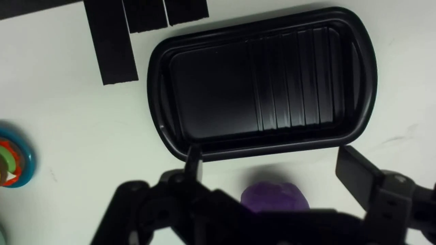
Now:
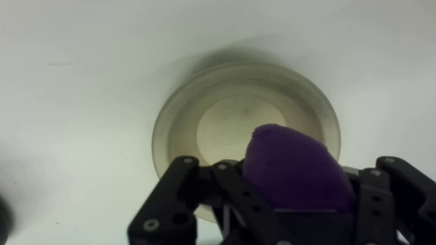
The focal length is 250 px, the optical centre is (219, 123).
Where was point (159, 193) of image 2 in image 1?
on the gripper
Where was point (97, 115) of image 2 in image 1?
out of view
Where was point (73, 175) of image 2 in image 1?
out of view
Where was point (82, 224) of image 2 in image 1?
out of view
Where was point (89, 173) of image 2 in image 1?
out of view
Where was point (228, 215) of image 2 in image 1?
on the gripper
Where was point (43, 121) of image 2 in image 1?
out of view
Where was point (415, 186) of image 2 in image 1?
on the gripper
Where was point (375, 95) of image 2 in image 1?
out of view
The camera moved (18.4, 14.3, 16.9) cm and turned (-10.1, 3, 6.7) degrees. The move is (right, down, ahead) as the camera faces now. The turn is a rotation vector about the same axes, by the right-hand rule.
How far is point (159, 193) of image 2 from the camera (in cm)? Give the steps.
Same point in image 1: it moves with the camera, so can't triangulate
Estimated depth ~ 10.3 cm
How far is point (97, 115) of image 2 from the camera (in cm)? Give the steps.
Same point in image 1: out of view, so can't triangulate
Estimated depth ~ 23.9 cm
